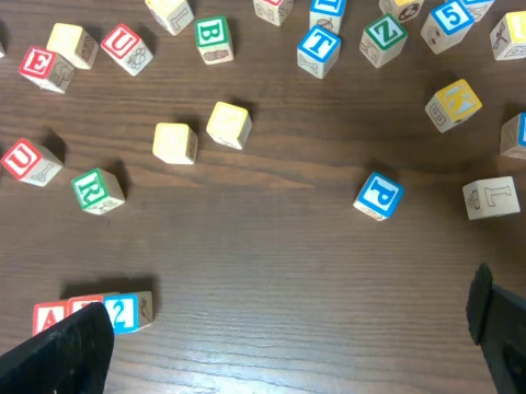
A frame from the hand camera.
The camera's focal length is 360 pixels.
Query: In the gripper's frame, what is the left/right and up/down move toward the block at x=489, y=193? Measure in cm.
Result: 16.9 to the right and 4.8 down
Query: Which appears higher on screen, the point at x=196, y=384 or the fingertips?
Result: the fingertips
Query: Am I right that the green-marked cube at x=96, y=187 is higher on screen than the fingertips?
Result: yes
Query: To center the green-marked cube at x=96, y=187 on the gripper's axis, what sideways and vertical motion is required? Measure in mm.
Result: 165 to the left and 52 down
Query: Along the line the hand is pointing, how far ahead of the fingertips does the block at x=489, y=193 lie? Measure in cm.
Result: 19.5
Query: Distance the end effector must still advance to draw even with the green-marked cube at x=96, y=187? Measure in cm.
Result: 21.3
